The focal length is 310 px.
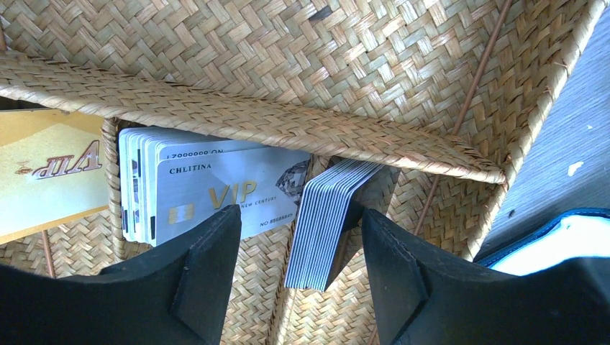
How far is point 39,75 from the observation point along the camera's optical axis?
0.136 m

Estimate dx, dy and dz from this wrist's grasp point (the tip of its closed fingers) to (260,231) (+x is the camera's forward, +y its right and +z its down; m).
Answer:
(0.029, -0.023, 0.015)

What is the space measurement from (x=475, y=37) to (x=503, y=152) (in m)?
0.065

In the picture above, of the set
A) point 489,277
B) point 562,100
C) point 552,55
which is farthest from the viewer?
point 562,100

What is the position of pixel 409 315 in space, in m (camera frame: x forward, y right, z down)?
(0.081, 0.027, 0.037)

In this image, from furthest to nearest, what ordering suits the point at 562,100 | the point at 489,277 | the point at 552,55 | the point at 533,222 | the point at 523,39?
1. the point at 533,222
2. the point at 562,100
3. the point at 523,39
4. the point at 552,55
5. the point at 489,277

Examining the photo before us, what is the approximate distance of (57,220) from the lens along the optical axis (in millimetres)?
156

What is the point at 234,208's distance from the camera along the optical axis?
0.457 feet

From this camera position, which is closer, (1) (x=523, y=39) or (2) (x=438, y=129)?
(1) (x=523, y=39)

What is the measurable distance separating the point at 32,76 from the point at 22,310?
13.5cm

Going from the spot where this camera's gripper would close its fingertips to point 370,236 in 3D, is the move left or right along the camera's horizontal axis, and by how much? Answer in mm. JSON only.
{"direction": "right", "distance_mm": 30}

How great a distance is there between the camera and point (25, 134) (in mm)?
131

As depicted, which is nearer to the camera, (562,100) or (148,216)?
(148,216)

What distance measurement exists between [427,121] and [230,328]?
0.717ft

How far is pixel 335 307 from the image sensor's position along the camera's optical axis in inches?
9.70

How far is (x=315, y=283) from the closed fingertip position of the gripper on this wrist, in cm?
3.4

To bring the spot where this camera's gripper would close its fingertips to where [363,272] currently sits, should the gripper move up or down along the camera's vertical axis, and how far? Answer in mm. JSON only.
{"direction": "down", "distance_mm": 55}

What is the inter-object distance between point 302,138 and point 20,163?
0.124 metres

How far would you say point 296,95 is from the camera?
0.569ft

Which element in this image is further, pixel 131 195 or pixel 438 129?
pixel 438 129

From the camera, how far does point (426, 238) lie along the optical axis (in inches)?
7.93

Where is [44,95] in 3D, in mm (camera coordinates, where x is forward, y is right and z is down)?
(113, -95, -29)

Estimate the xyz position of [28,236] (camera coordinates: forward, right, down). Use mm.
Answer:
(201, -181, 42)

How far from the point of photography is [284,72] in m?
0.168

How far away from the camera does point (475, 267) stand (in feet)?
0.253

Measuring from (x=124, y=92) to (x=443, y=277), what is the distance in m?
0.138

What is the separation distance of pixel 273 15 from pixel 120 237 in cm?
13.0
